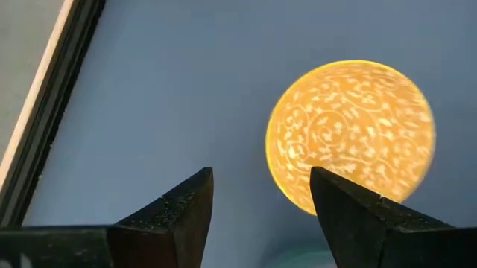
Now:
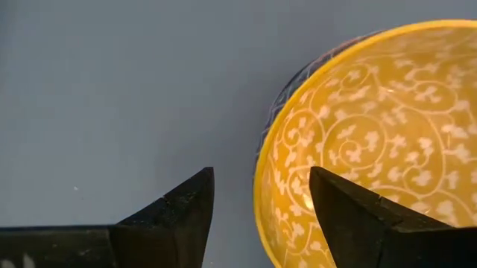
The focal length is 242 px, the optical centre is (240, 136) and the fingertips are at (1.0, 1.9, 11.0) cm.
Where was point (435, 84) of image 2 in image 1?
[371, 93]
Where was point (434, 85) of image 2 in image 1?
[370, 94]
